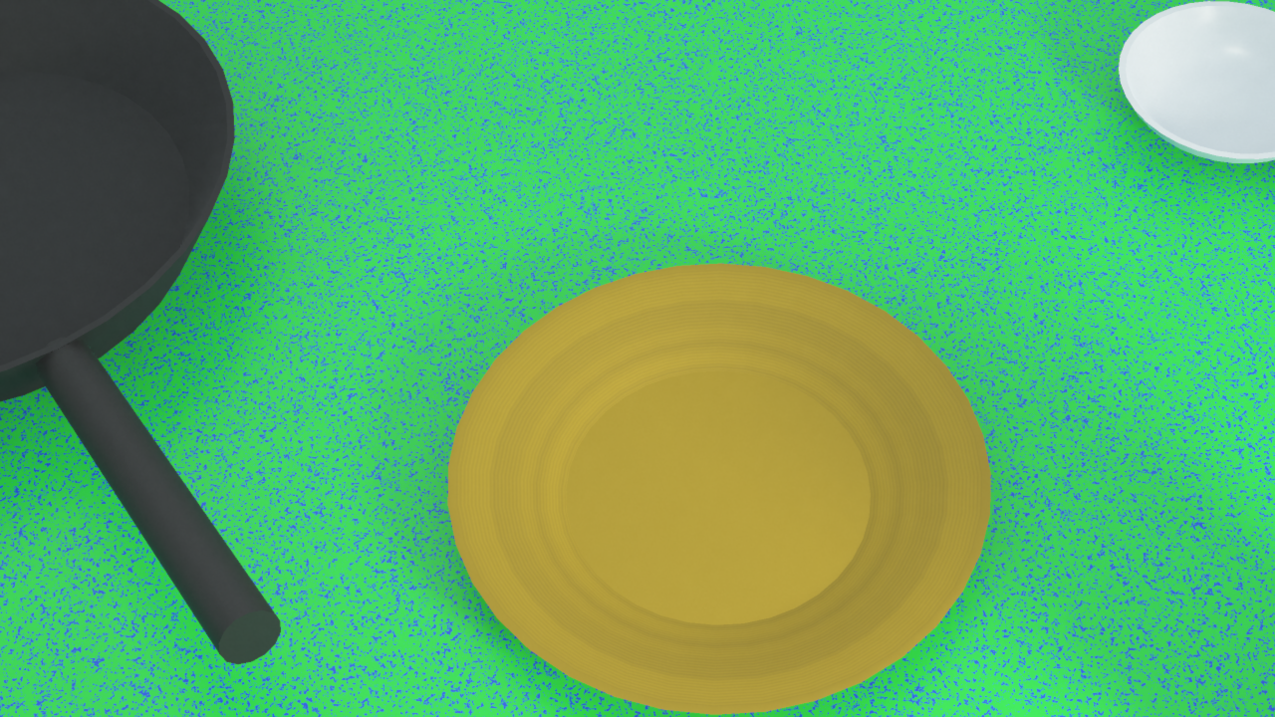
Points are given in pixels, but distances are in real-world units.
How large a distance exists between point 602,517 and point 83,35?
0.342 metres

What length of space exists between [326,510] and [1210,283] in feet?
1.205

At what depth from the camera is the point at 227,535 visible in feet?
2.431

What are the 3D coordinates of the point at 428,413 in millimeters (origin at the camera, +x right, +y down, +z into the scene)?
(-82, 22, 773)

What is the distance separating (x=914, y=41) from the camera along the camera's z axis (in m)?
0.894

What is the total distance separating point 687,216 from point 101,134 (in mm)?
262

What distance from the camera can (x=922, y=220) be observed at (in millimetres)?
828

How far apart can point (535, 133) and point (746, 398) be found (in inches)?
6.82

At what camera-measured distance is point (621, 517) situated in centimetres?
73.6

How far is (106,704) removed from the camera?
69.9 centimetres

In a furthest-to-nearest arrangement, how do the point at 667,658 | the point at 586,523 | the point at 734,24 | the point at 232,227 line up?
1. the point at 734,24
2. the point at 232,227
3. the point at 586,523
4. the point at 667,658

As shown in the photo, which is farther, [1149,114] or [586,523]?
[1149,114]

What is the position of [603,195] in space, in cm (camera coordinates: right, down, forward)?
(-1.5, -7.0, 84.1)

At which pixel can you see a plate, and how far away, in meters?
(719,489), 0.743 meters

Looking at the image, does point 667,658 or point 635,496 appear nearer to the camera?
point 667,658

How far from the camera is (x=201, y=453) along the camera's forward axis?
2.507 ft

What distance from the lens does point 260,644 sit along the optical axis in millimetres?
644

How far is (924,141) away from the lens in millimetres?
855
